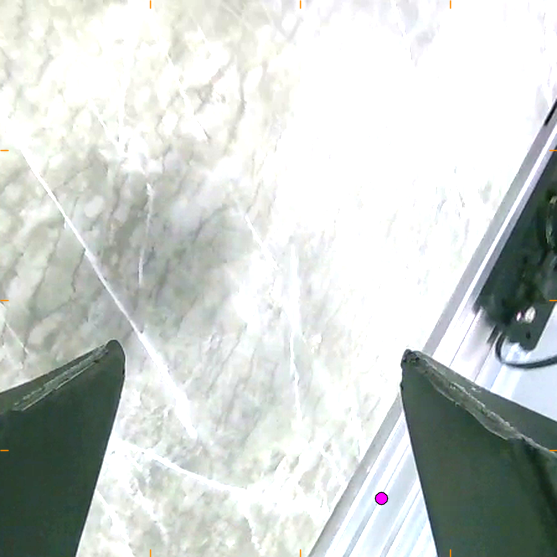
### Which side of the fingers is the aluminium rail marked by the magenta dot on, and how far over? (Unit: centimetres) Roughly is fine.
Right by 7 centimetres

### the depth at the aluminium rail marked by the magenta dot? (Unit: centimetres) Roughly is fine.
30 centimetres

